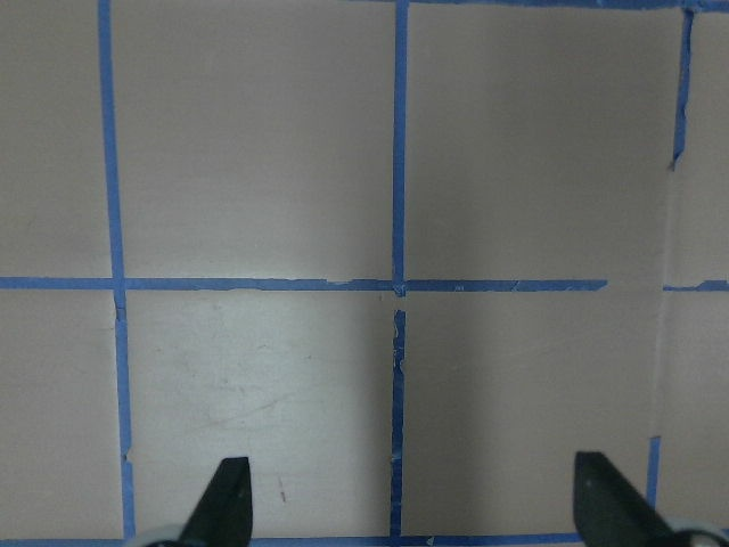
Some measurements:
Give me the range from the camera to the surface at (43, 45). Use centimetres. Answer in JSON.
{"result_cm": 42.7}
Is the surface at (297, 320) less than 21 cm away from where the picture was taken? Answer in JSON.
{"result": false}
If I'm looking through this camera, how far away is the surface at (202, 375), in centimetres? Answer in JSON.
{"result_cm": 46.4}
